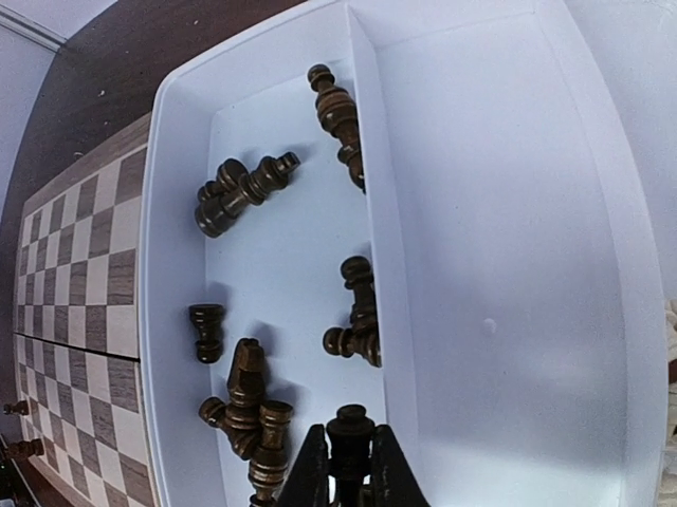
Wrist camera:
### What's the depth to the point at (350, 29), in millimeters?
approx. 123 millimeters

### Work out how far the point at (150, 202) is from the camera's viewpoint. Give it in millimeters.
approx. 147 millimeters

### As seen in the photo, which lies farther from the camera: the point at (78, 200) or the point at (518, 324)?
the point at (78, 200)

### What is the distance between the camera and the point at (329, 345), in millimeters?
approx. 130 millimeters

